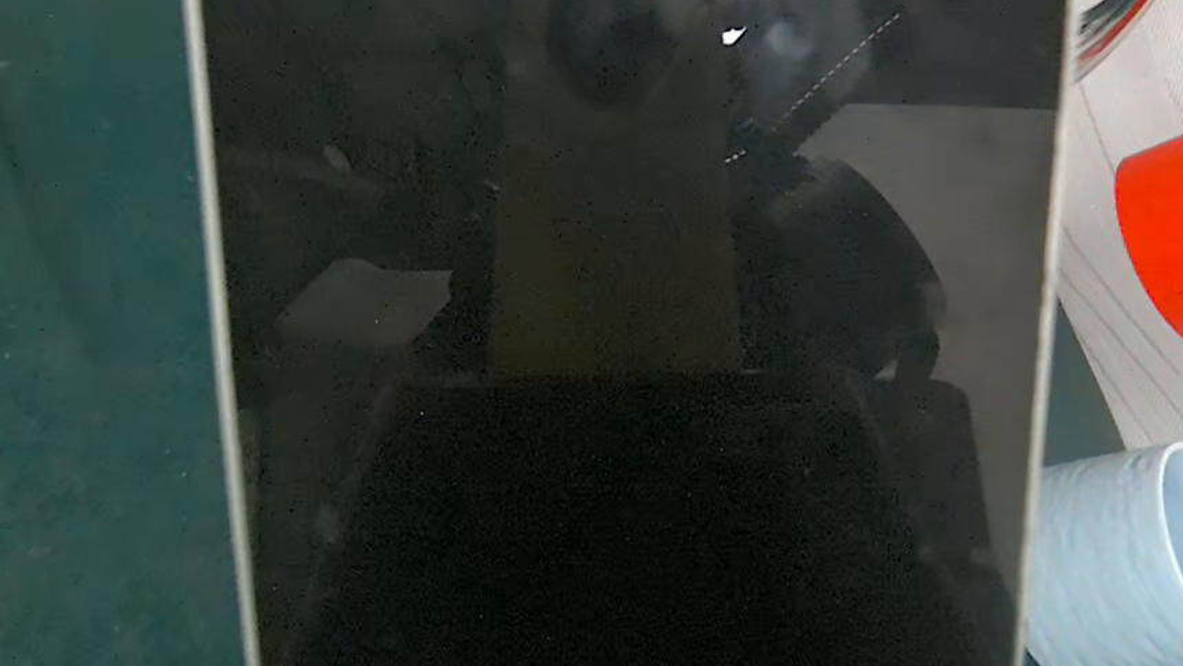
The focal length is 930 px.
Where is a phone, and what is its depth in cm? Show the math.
Position in the image: (581, 431)
Opposite edges: (227, 422), (1037, 420)
Apparent span = sqrt((1037 - 227)^2 + (422 - 420)^2) = 810 px
Physical span: about 8.2 cm
Depth = focal length * physical span / apparent span = 930 * 8.2 / 810 = 9.4 cm
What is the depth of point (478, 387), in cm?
9.1
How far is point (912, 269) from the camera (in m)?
0.092
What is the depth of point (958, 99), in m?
0.090
